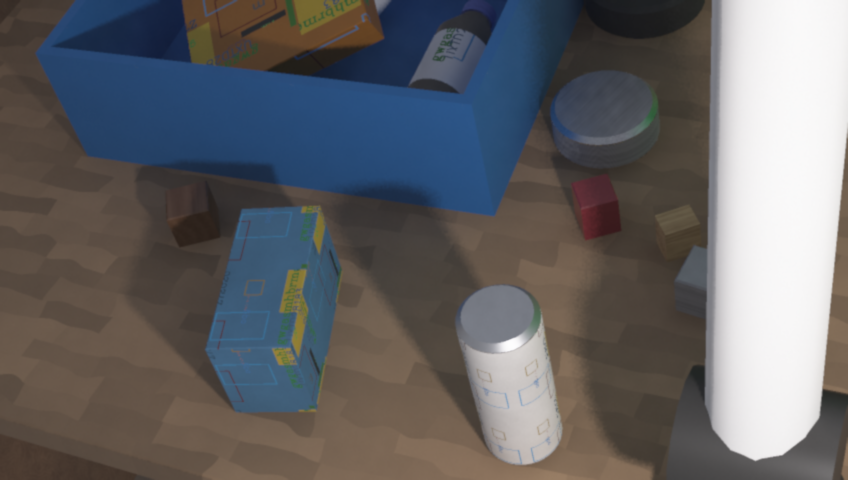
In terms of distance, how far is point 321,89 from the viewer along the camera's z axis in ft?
3.35

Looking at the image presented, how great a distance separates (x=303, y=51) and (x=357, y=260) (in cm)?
17.8

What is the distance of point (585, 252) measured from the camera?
1024 millimetres

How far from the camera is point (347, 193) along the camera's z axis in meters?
1.11

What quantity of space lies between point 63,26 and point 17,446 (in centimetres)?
63.7

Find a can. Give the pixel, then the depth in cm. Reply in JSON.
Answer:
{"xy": [605, 119], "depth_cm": 106.4}

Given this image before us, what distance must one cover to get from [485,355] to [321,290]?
211mm

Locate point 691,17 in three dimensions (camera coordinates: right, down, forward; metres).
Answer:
(0.229, -0.191, 1.166)

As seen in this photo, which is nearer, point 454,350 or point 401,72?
point 454,350

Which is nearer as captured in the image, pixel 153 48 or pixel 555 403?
pixel 555 403

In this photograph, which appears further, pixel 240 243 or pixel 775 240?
pixel 240 243

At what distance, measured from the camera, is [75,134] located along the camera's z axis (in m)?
1.22

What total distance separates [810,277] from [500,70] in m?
0.41

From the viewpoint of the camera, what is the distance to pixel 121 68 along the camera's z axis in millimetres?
1086

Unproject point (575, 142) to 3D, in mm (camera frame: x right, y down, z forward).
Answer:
(118, -76, 1061)

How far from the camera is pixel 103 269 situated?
1.10 metres

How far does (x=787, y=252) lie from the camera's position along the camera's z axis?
25.48 inches

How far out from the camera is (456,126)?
1.00 m

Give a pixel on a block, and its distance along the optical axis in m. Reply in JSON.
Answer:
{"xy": [677, 232], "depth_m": 0.983}
